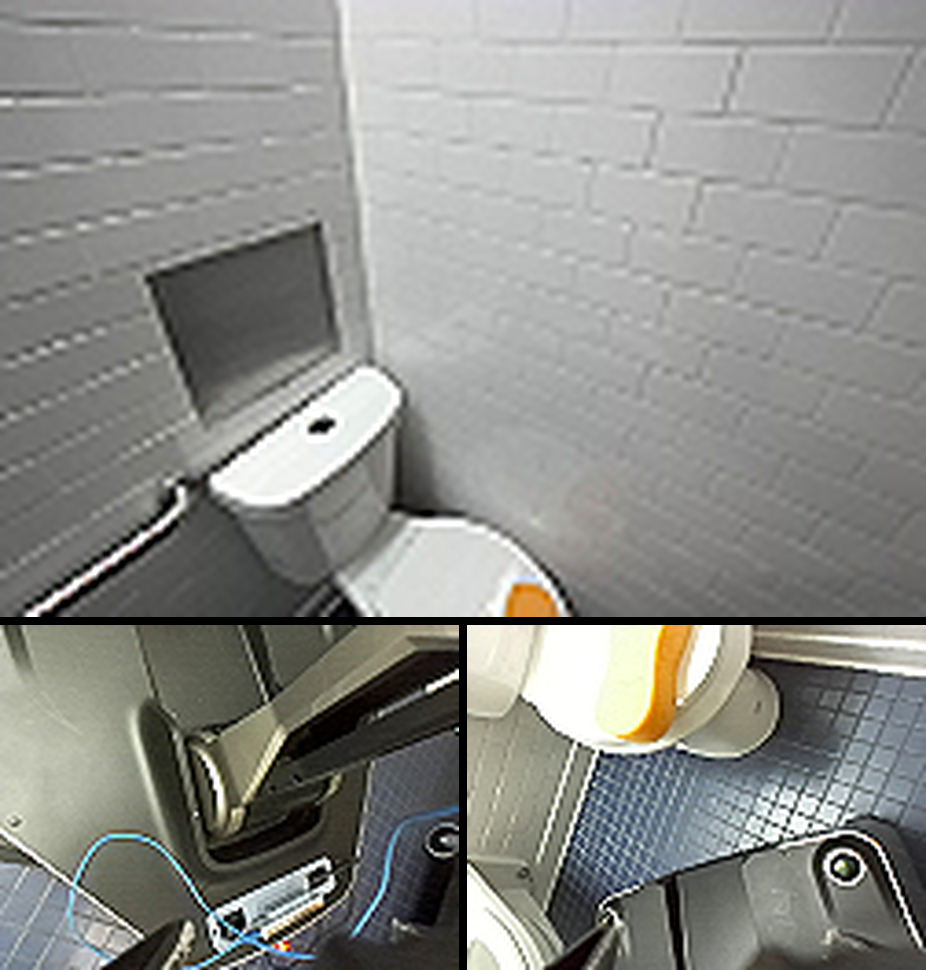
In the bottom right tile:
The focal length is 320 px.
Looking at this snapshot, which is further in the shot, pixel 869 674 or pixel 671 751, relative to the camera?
pixel 671 751

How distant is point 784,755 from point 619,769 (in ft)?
2.060

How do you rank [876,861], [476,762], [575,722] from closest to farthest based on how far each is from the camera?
1. [876,861]
2. [575,722]
3. [476,762]

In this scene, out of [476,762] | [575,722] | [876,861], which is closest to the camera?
[876,861]

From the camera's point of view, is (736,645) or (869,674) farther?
(869,674)

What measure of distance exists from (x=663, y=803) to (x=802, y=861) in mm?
606

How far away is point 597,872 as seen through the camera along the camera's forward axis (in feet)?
4.024

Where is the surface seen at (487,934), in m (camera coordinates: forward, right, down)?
(0.786, -0.546, 0.361)

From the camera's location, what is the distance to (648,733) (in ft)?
1.558

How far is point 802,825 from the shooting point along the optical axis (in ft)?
2.754

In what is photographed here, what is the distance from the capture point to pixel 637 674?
1.509 ft

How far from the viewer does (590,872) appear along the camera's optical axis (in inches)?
49.29

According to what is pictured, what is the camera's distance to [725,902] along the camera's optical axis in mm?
654

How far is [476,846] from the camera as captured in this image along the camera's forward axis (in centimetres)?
102.5

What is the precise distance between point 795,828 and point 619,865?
0.649 meters

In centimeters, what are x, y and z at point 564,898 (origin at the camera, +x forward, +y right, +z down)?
(132.4, -56.6, 43.3)

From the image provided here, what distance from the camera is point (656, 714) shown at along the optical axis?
46.0cm

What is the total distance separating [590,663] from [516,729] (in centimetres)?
51.2

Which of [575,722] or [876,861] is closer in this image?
[876,861]

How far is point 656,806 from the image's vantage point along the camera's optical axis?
109.9 cm

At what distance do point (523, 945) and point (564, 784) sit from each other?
0.648 metres

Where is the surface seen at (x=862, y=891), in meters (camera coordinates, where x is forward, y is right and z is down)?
(0.504, 0.247, 0.141)

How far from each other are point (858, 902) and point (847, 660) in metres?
0.589
